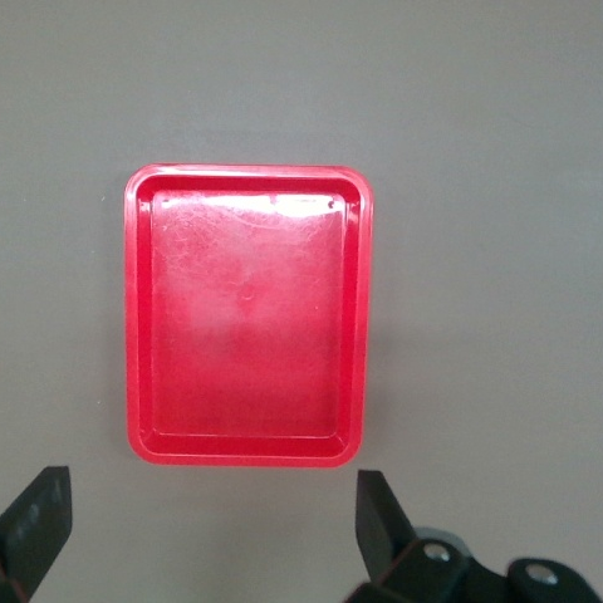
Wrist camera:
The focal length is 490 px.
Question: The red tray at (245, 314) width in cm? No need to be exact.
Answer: Just about 26 cm.

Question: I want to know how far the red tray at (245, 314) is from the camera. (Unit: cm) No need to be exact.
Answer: Somewhere near 56 cm.

